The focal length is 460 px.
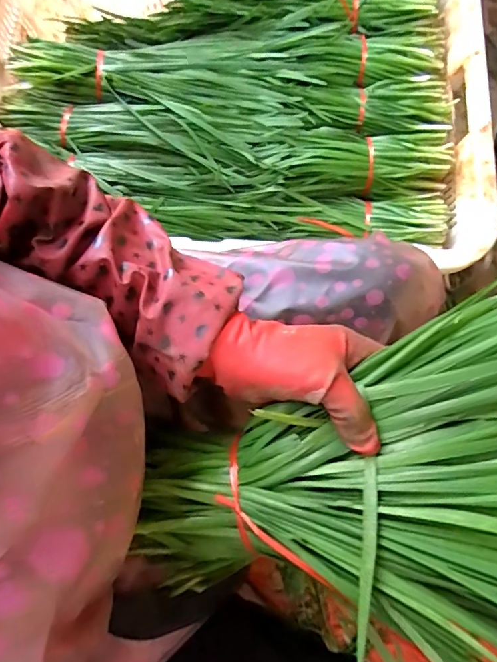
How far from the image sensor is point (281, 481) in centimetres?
31.9

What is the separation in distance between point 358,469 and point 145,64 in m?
0.60

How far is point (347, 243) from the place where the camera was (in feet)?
1.37

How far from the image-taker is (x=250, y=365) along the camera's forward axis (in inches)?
11.90

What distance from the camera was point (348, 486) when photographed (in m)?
0.31

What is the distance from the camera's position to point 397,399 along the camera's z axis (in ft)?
1.01

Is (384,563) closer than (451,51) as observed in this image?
Yes

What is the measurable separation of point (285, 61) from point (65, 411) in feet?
1.88

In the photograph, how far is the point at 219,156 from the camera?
590 millimetres

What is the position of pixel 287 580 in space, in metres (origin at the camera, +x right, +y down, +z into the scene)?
(0.062, 0.398, 0.783)

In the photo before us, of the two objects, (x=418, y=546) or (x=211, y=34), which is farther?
(x=211, y=34)

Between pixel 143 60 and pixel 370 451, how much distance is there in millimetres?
605

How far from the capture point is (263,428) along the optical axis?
0.33 meters

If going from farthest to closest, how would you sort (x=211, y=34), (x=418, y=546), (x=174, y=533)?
1. (x=211, y=34)
2. (x=174, y=533)
3. (x=418, y=546)

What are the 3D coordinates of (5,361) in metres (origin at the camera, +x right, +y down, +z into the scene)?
(-0.116, 0.014, 0.219)

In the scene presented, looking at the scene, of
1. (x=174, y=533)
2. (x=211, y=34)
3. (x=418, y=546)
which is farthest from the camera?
(x=211, y=34)

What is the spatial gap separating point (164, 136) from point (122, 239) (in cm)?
33.5

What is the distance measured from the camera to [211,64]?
0.61 metres

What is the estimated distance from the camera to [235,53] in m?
0.62

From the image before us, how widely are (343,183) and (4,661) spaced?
1.825 feet

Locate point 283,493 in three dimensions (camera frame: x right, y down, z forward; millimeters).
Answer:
(24, 107, 319)

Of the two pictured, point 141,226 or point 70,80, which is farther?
point 70,80

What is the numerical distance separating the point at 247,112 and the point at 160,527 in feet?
1.68
